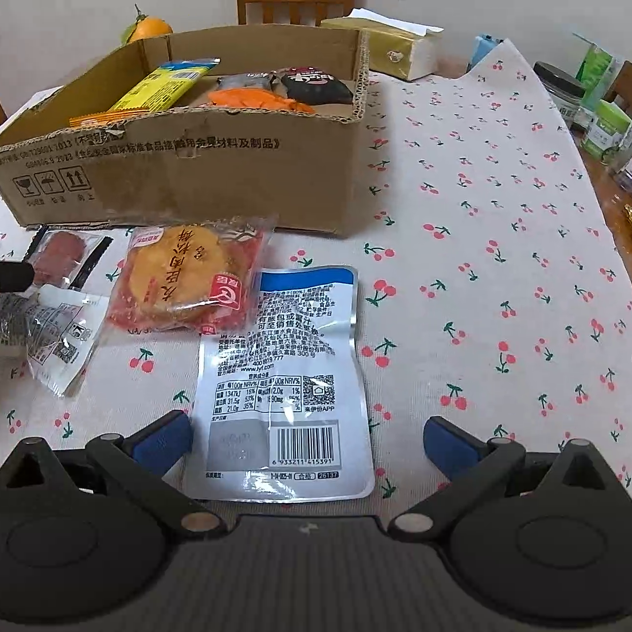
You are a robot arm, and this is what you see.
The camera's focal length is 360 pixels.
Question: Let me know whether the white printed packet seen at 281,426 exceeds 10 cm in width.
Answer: No

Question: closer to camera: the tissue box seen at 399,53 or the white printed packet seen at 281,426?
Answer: The white printed packet

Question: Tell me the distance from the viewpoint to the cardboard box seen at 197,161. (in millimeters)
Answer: 160 mm

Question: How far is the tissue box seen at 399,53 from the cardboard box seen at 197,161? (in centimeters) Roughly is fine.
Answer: 32 cm

